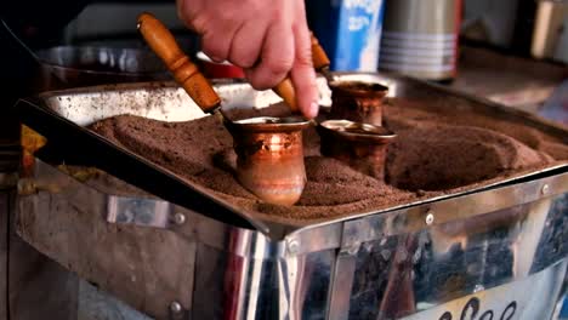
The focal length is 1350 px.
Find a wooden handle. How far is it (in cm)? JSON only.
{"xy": [177, 62], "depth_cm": 111.6}
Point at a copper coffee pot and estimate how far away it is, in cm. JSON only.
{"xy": [250, 135], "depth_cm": 107.8}
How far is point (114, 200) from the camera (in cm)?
99.8
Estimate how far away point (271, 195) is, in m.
1.086
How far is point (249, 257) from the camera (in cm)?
95.0
